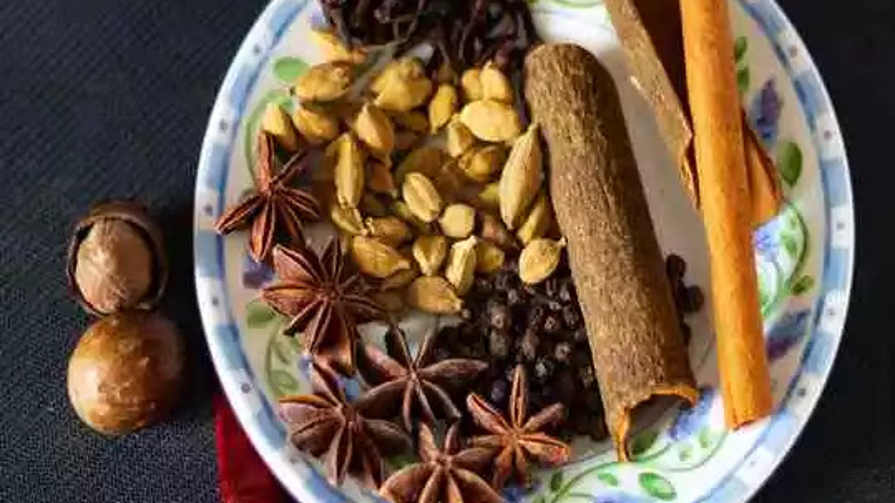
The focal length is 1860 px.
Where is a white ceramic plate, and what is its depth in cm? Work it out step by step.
Position in the image: (679, 444)
Opposite edges: (216, 110), (804, 419)
Apparent span = sqrt((804 - 216)**2 + (419 - 110)**2) = 664 px
Actual span ~ 15.1 cm
Depth = focal length * actual span / apparent span = 1860 * 15.1 / 664 = 42.3 cm
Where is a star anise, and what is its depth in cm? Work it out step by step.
Position in the image: (321, 302)
Opposite edges: (293, 248), (352, 369)
Apparent span = sqrt((352 - 293)**2 + (369 - 248)**2) = 135 px
Actual span ~ 3.0 cm
Depth = focal length * actual span / apparent span = 1860 * 3.0 / 135 = 41.3 cm
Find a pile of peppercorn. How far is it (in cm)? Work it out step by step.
Position in the image: (542, 341)
Opposite edges: (435, 344), (688, 337)
Apparent span = sqrt((688 - 435)**2 + (344 - 337)**2) = 253 px
Actual span ~ 5.7 cm
Depth = focal length * actual span / apparent span = 1860 * 5.7 / 253 = 41.9 cm
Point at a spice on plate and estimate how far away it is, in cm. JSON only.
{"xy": [723, 176], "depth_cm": 40.3}
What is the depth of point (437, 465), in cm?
41.4
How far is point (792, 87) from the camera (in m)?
0.430
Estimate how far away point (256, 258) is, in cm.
42.3
